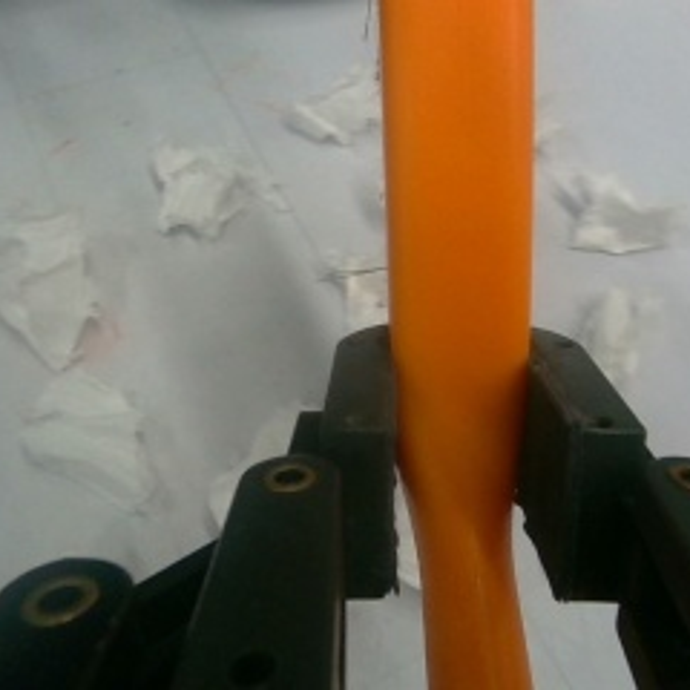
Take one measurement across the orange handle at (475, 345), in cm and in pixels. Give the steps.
Physical size ≈ 2.0 cm
Opposite edges: (392, 345), (527, 345)
Apparent size = 527 - 392 = 135 px
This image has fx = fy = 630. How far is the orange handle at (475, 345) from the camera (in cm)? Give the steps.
Distance from the camera = focal length · physical size / apparent size = 630 · 2.0 / 135 = 9.3 cm
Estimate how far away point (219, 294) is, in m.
0.26
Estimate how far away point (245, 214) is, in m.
0.28
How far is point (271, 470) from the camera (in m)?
0.07
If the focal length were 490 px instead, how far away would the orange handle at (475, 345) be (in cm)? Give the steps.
Distance from the camera = focal length · physical size / apparent size = 490 · 2.0 / 135 = 7.3 cm
